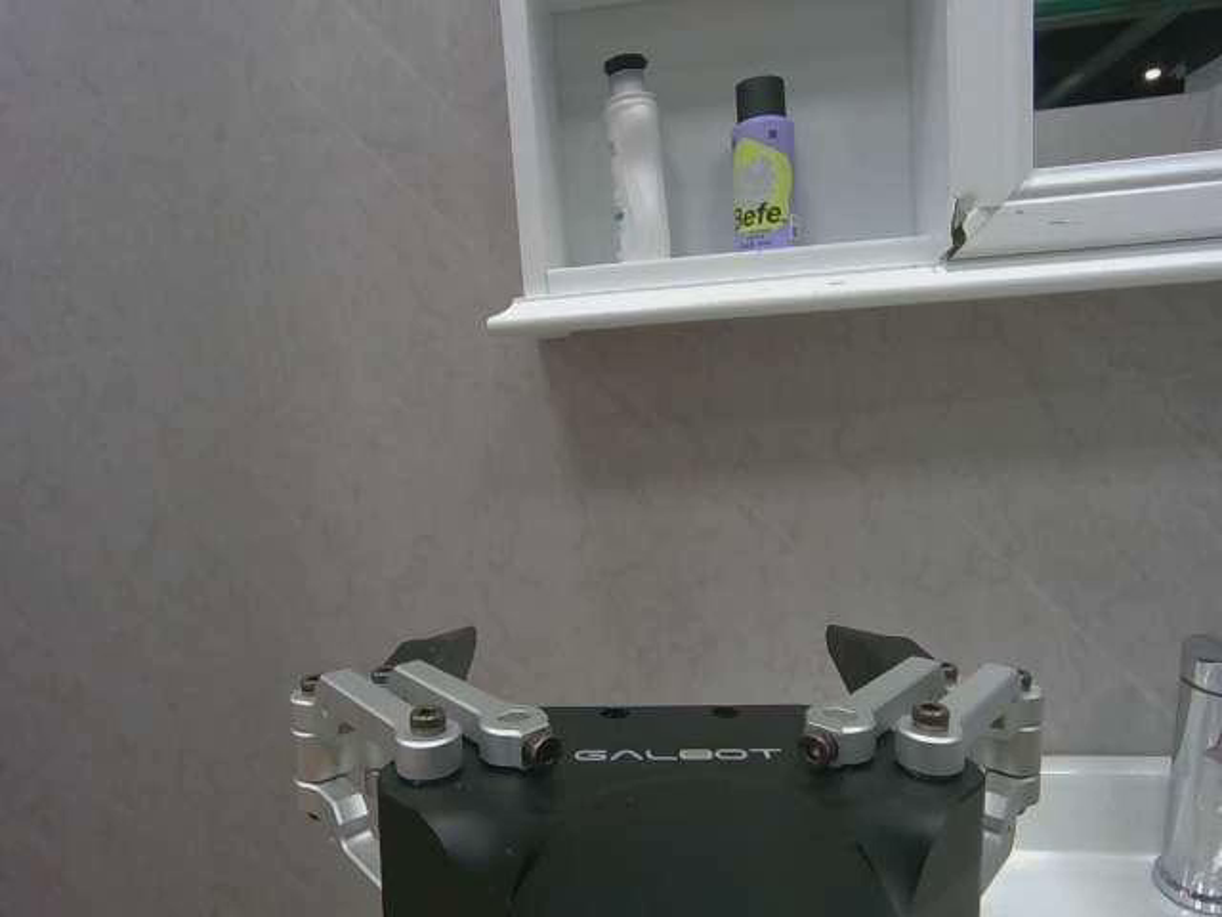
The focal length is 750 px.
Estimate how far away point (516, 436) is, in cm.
63.7
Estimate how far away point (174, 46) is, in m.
0.626
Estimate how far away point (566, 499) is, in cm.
63.8
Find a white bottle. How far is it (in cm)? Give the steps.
Position in the image: (642, 224)
Edge pixels: (611, 158), (662, 154)
Size in pixels = sqrt((662 - 611)^2 + (158 - 154)^2) = 51 px
Physical size: about 3.7 cm
Distance = focal length * physical size / size in pixels = 750 * 3.7 / 51 = 54.4 cm
